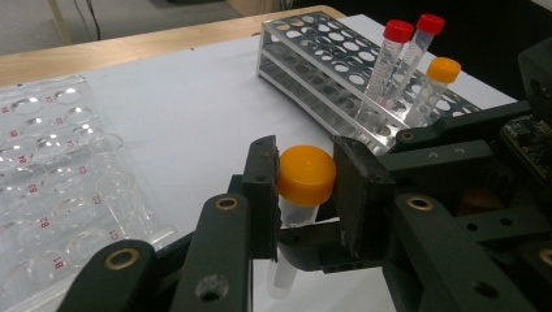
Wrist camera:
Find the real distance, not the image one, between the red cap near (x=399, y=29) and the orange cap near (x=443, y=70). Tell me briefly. distance from the red cap near (x=399, y=29) to the orange cap near (x=443, y=70) is roughly 48 millimetres
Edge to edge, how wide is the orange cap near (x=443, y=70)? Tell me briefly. In reality, the orange cap near (x=443, y=70) is 19 millimetres wide.
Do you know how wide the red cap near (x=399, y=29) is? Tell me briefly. To fit around the red cap near (x=399, y=29), the fingers should spread 20 millimetres.
